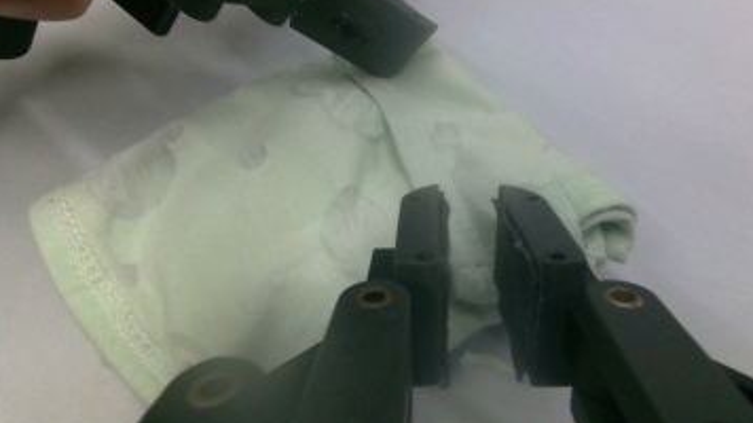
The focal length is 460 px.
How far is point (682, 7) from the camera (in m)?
0.193
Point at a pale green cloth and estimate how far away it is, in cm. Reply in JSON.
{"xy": [210, 240], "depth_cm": 9.8}
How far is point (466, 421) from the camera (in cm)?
11.2
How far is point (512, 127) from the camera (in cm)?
12.5
